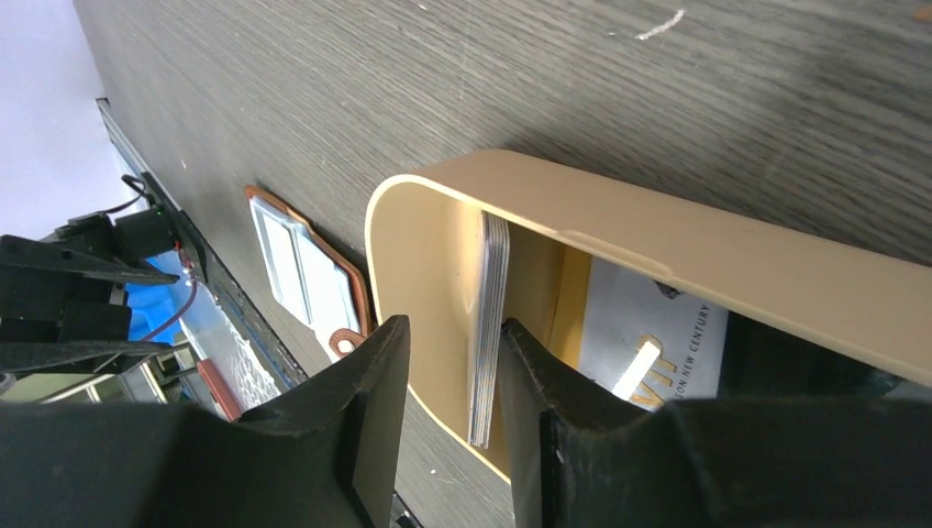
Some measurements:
The beige oval tray at (843,296) lies at roughly 8.0 cm from the camera.
To line up with the beige oval tray at (843,296), the gripper must shift right.
